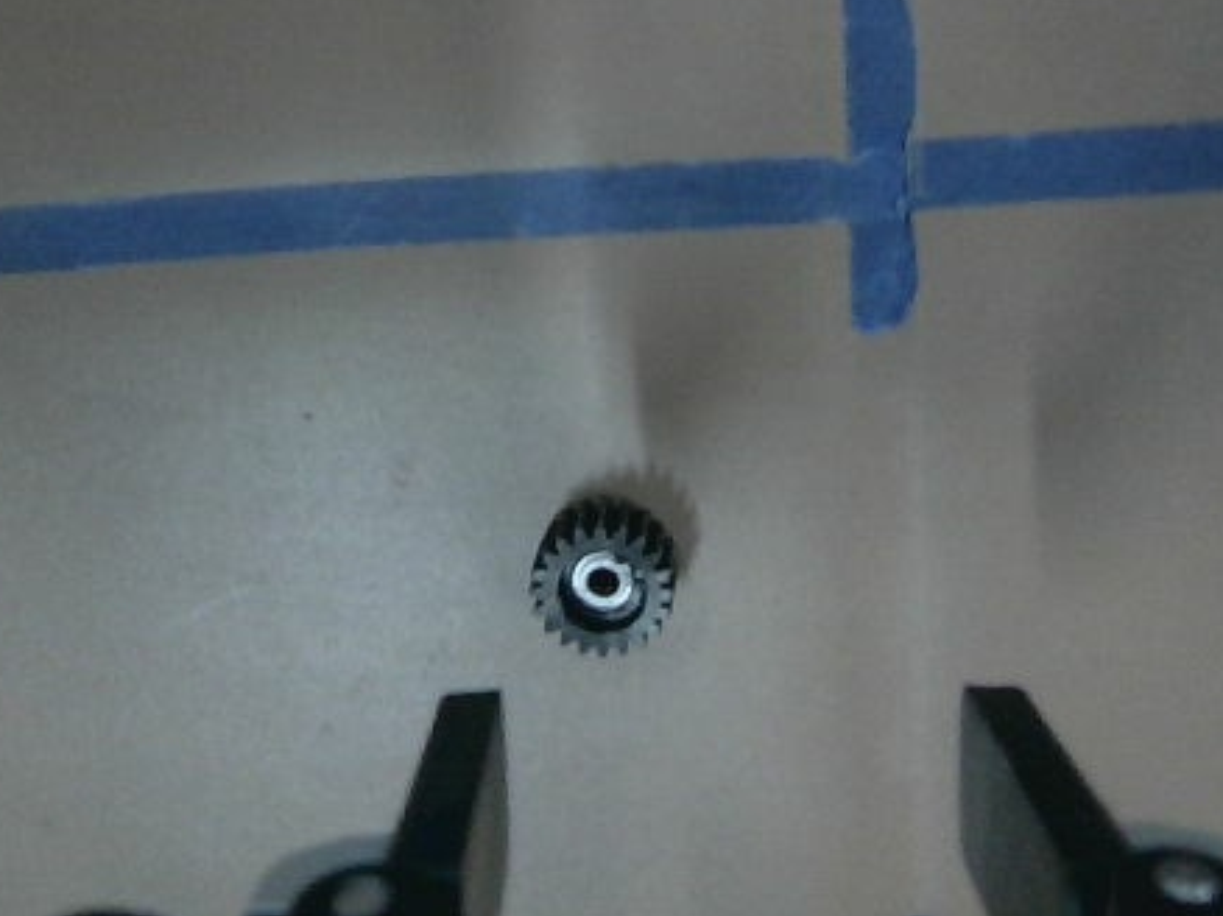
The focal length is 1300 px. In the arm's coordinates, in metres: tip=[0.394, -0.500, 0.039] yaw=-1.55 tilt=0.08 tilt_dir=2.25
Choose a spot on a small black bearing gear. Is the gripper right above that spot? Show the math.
Small black bearing gear: at (607, 557)
Going straight down, the gripper lands at: (726, 614)
Gap right in the picture ~ -0.018 m
Gap up in the picture ~ 0.012 m
Picture right, in the arm's axes = (cos(yaw), sin(yaw)) = (cos(-1.55), sin(-1.55)) = (0.021, -1.000)
Picture up, in the arm's axes = (-sin(yaw), cos(yaw)) = (1.000, 0.021)
Move = gap right * picture right + gap up * picture up = -0.018 * (0.021, -1.000) + 0.012 * (1.000, 0.021) = (0.012, 0.018) m
New position = tip + move = (0.394, -0.500) + (0.012, 0.018) = (0.406, -0.482) m
Length of the move = sqrt(0.012**2 + 0.018**2) = 0.022 m
Lined up (within 0.02 m)? 0.022 >= 0.02, so no
